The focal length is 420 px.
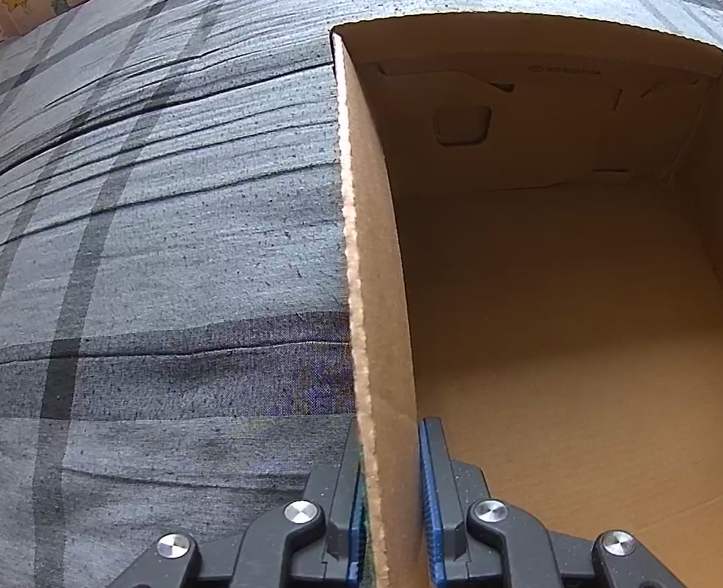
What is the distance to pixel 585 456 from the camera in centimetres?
15.6

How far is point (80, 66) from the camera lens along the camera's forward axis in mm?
439

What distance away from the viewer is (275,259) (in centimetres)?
23.1

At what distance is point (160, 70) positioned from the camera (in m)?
0.378

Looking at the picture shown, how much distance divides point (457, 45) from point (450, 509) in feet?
0.579

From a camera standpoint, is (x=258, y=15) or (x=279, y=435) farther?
(x=258, y=15)

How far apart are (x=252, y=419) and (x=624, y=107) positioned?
0.253 meters

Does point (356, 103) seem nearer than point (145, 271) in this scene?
Yes

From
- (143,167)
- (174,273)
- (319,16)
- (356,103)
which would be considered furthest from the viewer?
(319,16)

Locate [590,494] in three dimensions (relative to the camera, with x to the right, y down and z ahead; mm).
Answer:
(100, 87, 148)

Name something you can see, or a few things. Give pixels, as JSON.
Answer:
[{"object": "open cardboard box", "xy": [378, 276]}]

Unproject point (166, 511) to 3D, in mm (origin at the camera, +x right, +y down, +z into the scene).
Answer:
(-97, 102, 166)

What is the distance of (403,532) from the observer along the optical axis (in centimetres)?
7.6

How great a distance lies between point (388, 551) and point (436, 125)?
7.43 inches

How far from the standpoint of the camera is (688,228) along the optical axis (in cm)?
20.3

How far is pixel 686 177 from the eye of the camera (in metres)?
0.203

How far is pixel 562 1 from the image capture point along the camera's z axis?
37.3cm

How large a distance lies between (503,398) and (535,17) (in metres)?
0.174
